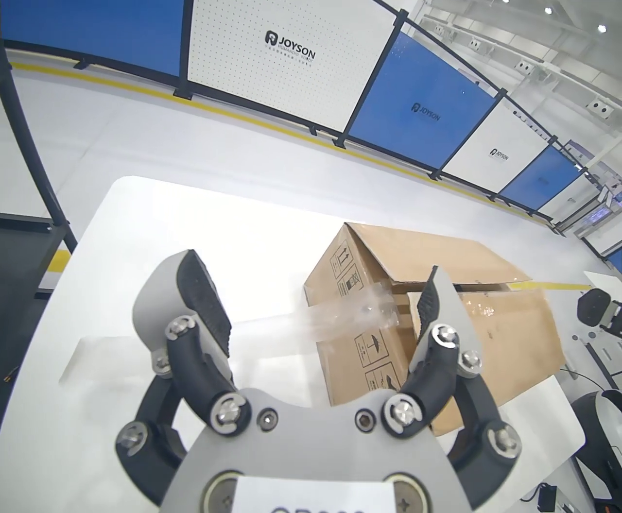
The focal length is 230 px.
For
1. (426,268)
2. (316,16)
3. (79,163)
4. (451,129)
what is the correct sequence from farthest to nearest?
1. (451,129)
2. (316,16)
3. (79,163)
4. (426,268)

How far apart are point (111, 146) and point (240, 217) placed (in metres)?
1.350

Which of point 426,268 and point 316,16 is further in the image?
point 316,16

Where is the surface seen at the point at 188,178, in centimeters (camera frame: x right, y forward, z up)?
(-74.7, 131.4, 45.7)

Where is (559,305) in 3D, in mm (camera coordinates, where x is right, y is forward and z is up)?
(2581, 2303, -521)

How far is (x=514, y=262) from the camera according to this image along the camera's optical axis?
2442mm

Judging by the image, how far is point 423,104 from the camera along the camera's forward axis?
89.59 inches

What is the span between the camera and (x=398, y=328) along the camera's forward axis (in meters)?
0.231

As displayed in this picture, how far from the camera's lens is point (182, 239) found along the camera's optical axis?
0.381m

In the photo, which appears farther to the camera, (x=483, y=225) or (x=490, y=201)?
(x=490, y=201)

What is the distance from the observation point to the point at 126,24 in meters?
1.410

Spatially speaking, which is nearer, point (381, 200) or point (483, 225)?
point (381, 200)

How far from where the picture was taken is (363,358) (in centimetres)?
25.2

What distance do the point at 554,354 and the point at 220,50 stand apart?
243.6 centimetres

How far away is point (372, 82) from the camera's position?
80.71 inches

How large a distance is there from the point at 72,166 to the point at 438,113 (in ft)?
9.840

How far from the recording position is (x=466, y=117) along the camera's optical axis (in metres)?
2.444

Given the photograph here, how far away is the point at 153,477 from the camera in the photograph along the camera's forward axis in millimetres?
54

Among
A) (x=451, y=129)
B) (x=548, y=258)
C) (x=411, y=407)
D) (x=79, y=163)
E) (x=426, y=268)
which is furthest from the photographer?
(x=548, y=258)

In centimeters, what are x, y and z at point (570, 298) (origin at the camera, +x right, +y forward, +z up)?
(303.2, 255.5, -50.3)

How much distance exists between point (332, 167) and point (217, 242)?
6.207 feet

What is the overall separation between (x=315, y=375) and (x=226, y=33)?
2303mm

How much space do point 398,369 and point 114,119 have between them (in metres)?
2.008
